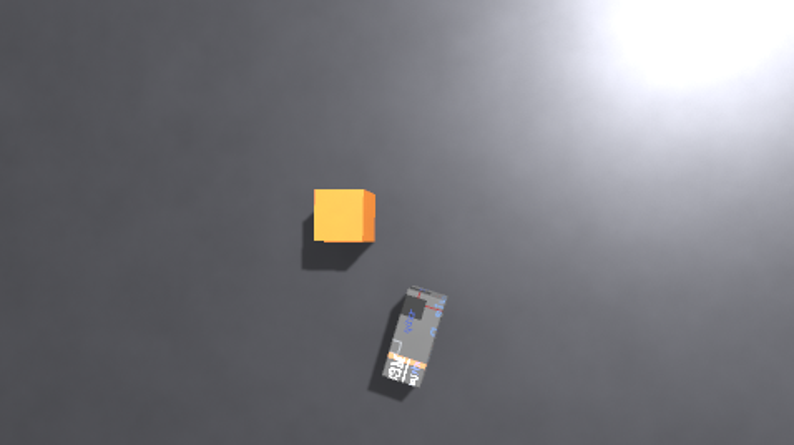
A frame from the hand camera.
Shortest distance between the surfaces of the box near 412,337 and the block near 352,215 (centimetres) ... 4.4
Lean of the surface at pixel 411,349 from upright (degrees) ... 90
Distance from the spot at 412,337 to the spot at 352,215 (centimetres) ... 9.4
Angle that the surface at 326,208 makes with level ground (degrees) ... 0
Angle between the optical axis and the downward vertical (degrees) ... 8
